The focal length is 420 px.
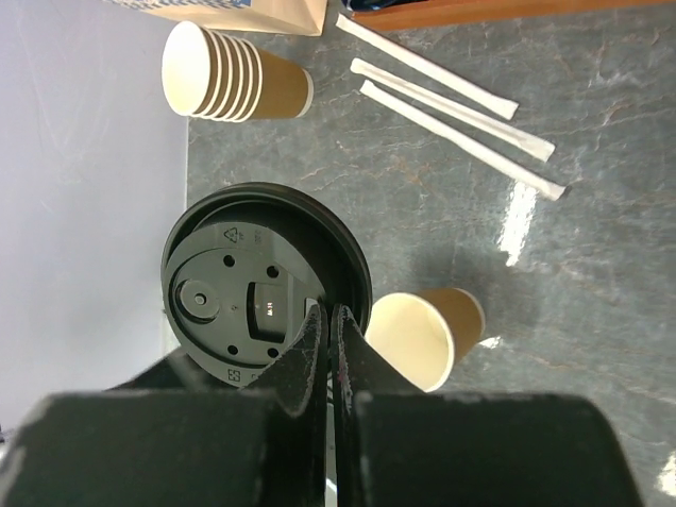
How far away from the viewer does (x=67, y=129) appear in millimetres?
669

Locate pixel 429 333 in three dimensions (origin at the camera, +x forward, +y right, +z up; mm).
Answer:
(434, 96, -83)

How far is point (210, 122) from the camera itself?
0.68 meters

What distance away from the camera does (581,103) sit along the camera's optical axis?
12.75 inches

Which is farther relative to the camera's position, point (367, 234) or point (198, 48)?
point (367, 234)

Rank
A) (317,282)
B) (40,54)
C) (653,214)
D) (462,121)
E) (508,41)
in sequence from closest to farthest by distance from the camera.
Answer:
(317,282) < (653,214) < (508,41) < (462,121) < (40,54)

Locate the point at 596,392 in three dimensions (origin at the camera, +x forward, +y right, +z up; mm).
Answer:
(343, 216, -116)

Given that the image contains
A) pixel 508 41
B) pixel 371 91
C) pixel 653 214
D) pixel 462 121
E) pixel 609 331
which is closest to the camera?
pixel 653 214

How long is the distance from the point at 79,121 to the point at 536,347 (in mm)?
741

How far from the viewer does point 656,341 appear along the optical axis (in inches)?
12.26

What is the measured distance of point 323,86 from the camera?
50.3 cm

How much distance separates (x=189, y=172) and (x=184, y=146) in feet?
0.32

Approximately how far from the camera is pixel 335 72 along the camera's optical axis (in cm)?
48.8

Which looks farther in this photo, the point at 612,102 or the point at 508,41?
the point at 508,41

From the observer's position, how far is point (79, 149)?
690mm

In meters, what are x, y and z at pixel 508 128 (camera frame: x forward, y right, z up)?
(0.363, 0.150, 0.110)

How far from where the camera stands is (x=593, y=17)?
311 mm

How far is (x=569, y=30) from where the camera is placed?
32.3 cm

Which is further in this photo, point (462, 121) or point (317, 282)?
point (462, 121)

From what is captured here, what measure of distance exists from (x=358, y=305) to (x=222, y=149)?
0.57 metres

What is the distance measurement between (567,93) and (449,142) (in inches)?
4.24

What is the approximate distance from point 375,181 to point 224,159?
30.8 centimetres

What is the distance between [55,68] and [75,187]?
18.7cm
